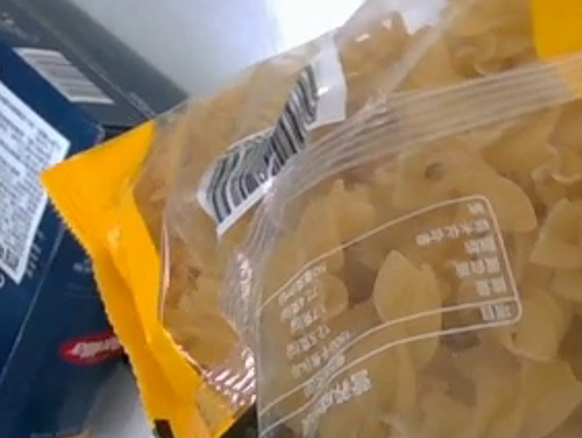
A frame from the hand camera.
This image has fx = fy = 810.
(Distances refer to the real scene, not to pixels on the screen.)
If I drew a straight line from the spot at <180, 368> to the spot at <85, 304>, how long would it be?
18.6 cm.
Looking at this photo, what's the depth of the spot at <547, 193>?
10.4 cm.
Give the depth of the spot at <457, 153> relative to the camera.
11.0 cm.
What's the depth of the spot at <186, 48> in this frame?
38.1 cm.
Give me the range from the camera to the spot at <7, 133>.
31.6 cm.
